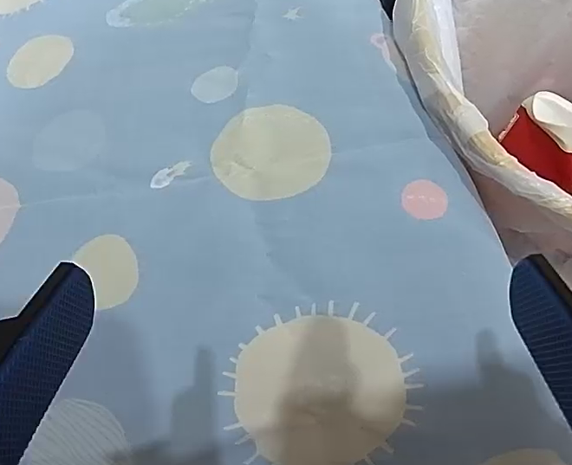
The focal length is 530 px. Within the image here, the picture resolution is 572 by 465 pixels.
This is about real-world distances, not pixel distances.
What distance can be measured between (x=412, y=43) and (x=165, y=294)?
0.159 meters

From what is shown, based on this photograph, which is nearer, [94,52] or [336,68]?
[336,68]

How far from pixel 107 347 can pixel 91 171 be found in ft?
0.286

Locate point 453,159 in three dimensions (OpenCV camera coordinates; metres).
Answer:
(0.072, -0.030, 0.221)

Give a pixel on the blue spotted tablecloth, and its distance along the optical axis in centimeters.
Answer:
(36,153), 25.2 centimeters

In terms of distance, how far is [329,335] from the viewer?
196mm

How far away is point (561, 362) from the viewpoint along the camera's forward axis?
0.086 m

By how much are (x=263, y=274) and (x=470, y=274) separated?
0.080m

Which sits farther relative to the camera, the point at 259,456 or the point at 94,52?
the point at 94,52

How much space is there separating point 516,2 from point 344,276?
25.9 cm

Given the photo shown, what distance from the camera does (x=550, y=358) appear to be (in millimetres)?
90

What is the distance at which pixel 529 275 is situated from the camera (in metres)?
0.099

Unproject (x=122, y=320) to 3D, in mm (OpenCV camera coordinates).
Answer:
(-65, 38, 208)

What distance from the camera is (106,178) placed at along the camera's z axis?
9.44 inches

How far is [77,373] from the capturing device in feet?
0.656

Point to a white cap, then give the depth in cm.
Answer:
(552, 127), 32.7 cm

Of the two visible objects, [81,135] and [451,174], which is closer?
[451,174]

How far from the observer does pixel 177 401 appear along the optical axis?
7.57 inches

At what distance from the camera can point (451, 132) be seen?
0.220 m
